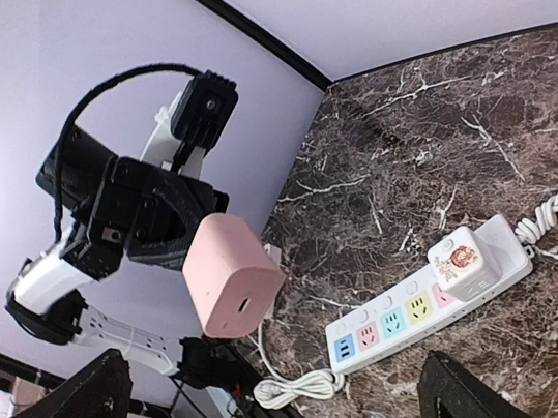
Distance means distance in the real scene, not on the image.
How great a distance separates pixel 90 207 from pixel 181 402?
27.88 inches

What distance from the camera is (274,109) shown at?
91.7cm

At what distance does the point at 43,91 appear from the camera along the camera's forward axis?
631 mm

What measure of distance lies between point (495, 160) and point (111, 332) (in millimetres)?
642

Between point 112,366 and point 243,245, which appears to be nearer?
point 112,366

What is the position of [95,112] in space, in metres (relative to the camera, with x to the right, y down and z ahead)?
(-0.409, -0.213, 0.699)

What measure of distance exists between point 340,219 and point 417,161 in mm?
181

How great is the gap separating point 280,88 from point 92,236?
2.581ft

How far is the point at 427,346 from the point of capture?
15.76 inches

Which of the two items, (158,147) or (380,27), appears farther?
(380,27)

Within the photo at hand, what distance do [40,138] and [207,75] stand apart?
624 millimetres

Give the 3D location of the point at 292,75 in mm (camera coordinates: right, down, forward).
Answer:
(38, -372, 938)

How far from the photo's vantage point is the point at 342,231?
631 millimetres

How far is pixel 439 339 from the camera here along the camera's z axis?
38.9cm

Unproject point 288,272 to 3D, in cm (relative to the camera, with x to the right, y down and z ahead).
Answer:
(1.9, 12.8, 70.7)

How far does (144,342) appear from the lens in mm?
550

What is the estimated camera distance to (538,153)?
372mm

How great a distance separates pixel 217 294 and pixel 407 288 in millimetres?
354

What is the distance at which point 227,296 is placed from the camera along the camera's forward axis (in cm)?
14.0

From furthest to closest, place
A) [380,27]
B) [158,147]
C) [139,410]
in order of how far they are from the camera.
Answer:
[139,410] > [380,27] > [158,147]

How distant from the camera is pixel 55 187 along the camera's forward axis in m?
0.26

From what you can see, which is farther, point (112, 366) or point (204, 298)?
point (204, 298)

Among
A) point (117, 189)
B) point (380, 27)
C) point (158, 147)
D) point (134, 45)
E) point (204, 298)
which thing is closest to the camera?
point (204, 298)
